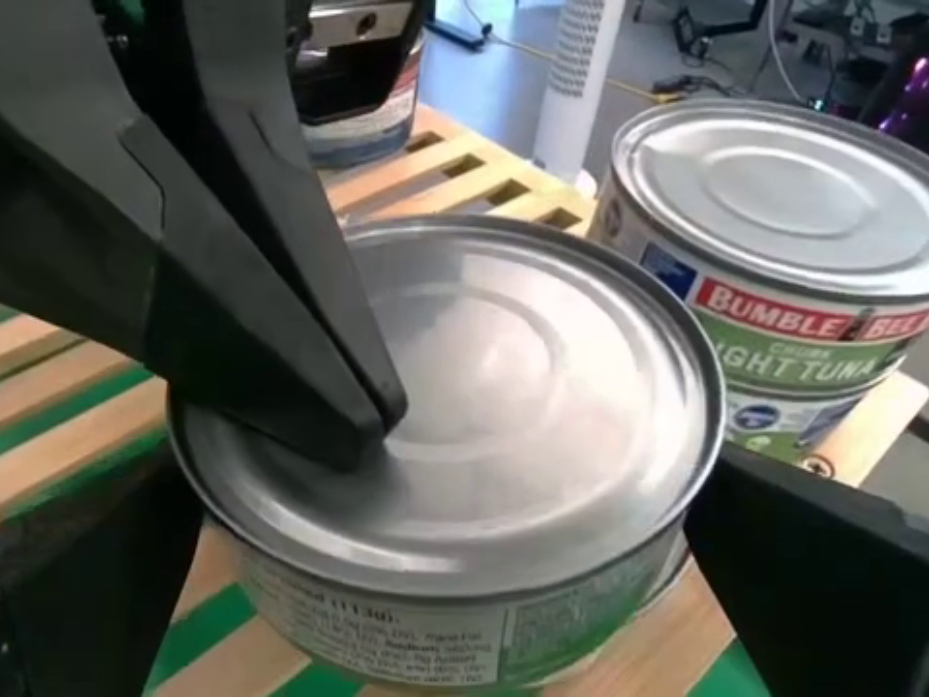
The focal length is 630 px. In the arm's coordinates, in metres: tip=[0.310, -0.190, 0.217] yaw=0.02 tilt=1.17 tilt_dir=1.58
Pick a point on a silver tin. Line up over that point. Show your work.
Silver tin: pixel (775, 186)
Going straight down, the gripper lands at: (442, 458)
Gap right in the image ≈ 0.087 m
Gap up in the image ≈ 0.074 m
Image right, in the arm's axes = (cos(yaw), sin(yaw)) = (cos(0.02), sin(0.02)) = (1.000, 0.020)
Image up, in the arm's axes = (-sin(yaw), cos(yaw)) = (-0.020, 1.000)
Move = gap right · image right + gap up · image up = 0.087 · (1.000, 0.020) + 0.074 · (-0.020, 1.000) = (0.086, 0.076) m
New position = tip + move = (0.310, -0.190) + (0.086, 0.076) = (0.396, -0.114) m
Length of the move = √(0.086² + 0.076²) = 0.115 m
Already lined up (within 0.02 m)? 0.115 ≥ 0.02, so no
